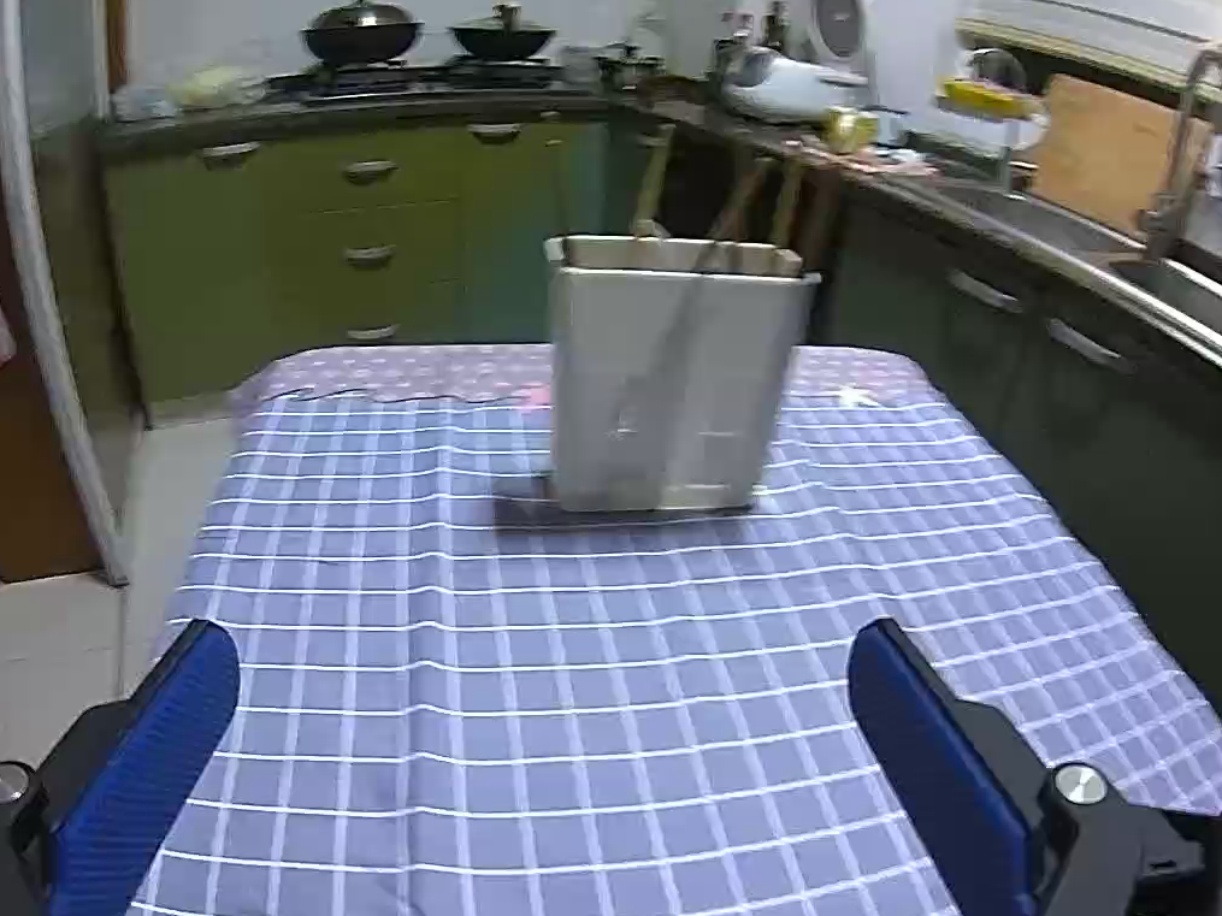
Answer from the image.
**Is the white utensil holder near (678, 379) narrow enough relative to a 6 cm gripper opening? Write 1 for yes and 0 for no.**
0

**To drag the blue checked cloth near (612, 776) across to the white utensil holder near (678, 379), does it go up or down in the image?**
Up

